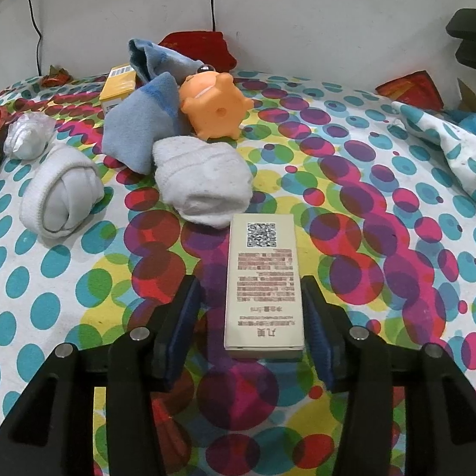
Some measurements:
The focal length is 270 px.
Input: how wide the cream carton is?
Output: About 2.9 centimeters, judging by the image.
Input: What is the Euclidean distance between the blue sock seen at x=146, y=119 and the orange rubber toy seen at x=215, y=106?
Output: Around 4.9 centimeters.
